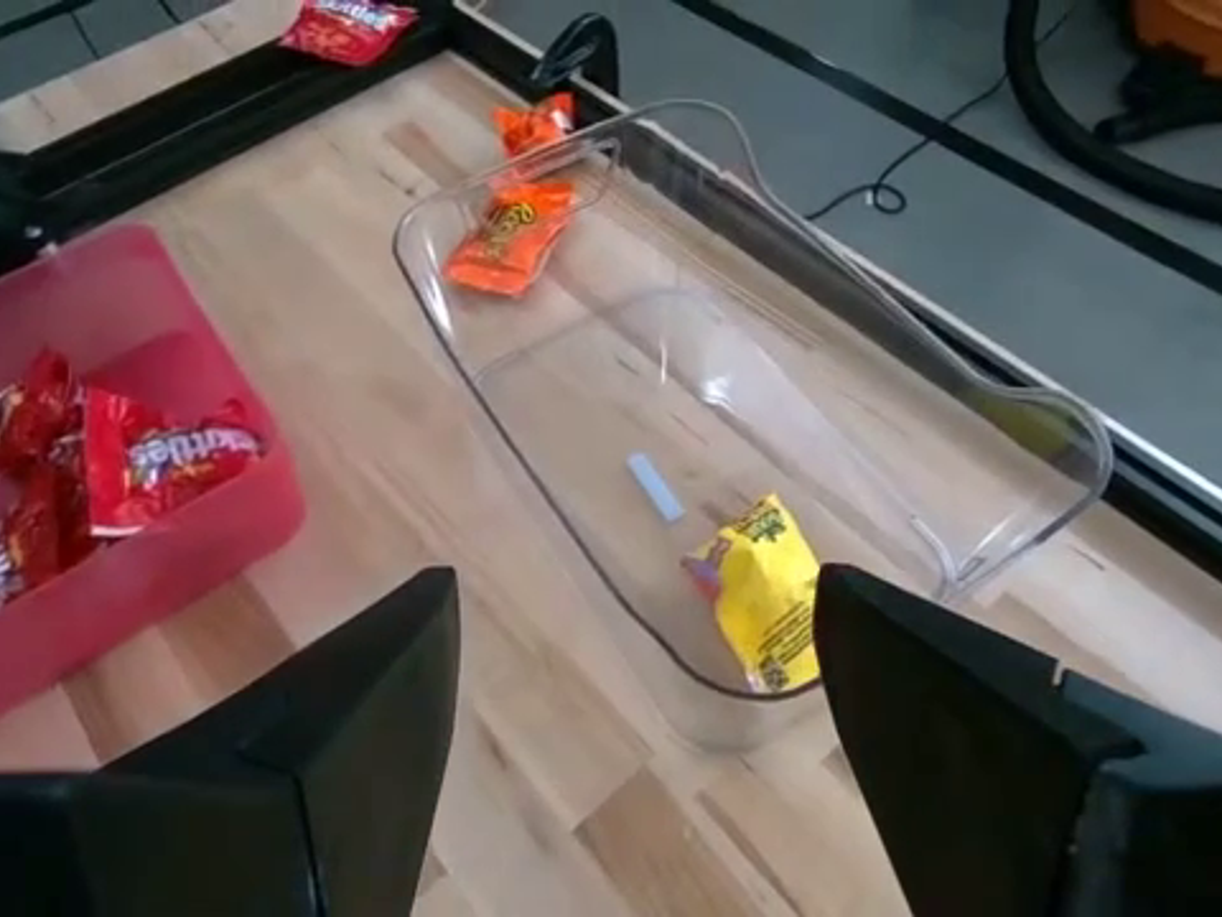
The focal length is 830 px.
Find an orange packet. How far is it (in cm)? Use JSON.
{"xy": [495, 266], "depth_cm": 46.1}
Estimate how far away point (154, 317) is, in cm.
45.5
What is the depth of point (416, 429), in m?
0.423
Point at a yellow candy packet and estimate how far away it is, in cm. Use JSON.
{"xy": [754, 569], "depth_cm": 33.4}
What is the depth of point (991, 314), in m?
1.563
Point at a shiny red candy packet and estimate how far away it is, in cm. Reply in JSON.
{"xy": [327, 36], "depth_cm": 57.7}
